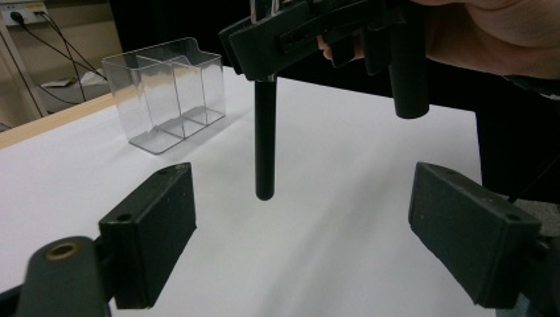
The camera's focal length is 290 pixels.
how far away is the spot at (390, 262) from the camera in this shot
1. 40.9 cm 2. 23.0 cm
2. 23.0 cm
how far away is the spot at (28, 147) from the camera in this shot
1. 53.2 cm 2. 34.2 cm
2. 34.2 cm
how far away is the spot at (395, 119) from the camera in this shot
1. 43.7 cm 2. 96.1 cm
1. 43.7 cm
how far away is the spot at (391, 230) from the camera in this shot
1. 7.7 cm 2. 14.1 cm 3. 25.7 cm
3. 25.7 cm
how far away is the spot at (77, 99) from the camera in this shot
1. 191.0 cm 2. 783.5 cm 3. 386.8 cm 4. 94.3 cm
1. 191.0 cm
